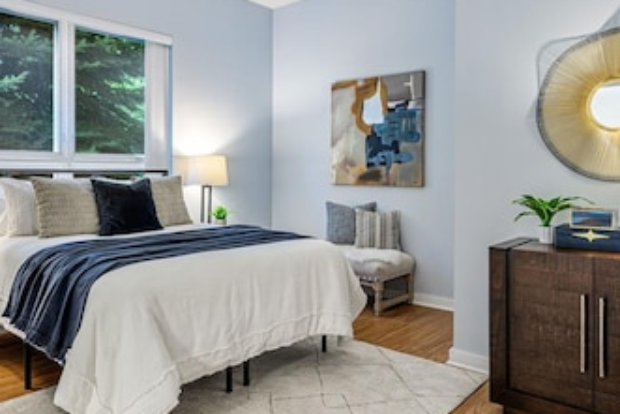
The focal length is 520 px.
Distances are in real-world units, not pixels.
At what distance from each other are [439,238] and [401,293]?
0.60 m

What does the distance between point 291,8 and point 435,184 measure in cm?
264

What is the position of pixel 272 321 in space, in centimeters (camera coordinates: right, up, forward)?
(-20, -61, 282)

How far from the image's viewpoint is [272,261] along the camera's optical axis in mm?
2868

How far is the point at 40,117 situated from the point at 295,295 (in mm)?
2701

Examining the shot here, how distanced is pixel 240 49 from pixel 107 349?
4.06 m

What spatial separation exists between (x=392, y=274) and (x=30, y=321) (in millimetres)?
2723

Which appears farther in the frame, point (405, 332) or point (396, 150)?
point (396, 150)

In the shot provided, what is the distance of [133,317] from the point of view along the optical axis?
7.31 ft

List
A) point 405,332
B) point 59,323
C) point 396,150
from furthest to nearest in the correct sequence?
1. point 396,150
2. point 405,332
3. point 59,323

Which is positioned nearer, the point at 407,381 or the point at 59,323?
the point at 59,323

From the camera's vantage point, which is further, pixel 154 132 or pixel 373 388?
pixel 154 132

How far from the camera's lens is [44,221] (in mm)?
3341

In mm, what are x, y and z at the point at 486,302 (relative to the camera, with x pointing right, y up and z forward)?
(1052, -563, 3072)

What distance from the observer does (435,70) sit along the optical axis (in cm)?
450

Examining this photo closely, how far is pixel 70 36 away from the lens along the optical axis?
13.9 ft

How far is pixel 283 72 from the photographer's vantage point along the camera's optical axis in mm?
5746

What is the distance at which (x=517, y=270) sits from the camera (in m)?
2.47

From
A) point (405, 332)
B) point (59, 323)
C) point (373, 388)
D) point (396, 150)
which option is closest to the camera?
point (59, 323)

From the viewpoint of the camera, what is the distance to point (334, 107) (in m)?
5.22

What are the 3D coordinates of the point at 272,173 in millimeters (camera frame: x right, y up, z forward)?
(-421, 397, 5930)

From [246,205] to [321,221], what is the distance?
33.8 inches

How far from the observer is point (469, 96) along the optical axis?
312 cm
